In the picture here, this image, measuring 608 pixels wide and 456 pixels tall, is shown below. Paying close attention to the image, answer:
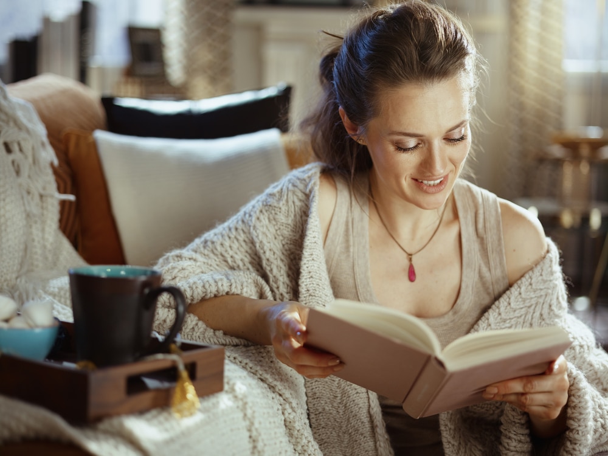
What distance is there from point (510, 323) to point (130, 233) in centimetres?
91

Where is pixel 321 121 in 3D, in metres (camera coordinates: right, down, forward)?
(0.04, -0.23, 1.44)

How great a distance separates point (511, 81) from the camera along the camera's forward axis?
3.60m

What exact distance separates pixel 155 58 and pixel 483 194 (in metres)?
2.33

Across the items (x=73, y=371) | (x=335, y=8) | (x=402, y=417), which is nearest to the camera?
(x=73, y=371)

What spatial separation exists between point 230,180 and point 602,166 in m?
2.74

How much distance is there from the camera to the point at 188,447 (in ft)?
2.38

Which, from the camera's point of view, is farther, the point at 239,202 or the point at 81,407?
the point at 239,202

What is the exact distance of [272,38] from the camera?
3.69m

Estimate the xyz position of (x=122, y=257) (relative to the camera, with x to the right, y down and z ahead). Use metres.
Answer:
(-0.45, 0.07, 1.65)

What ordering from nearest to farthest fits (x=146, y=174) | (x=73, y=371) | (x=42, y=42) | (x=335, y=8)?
(x=73, y=371) < (x=146, y=174) < (x=42, y=42) < (x=335, y=8)

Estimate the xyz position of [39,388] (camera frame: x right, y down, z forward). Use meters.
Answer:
(-0.28, 0.17, 0.71)

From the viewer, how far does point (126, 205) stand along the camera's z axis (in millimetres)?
1633

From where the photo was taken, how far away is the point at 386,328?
0.79 metres

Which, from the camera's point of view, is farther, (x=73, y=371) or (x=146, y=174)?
(x=146, y=174)

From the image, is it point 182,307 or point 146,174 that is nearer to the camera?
point 182,307

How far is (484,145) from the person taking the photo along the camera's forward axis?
12.4ft

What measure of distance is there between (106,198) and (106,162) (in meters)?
0.09

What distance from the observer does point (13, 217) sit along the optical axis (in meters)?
1.32

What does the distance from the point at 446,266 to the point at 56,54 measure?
2423mm

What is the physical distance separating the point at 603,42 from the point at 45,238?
3321mm

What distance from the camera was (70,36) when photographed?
3104 mm

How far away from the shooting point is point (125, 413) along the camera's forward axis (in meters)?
0.70
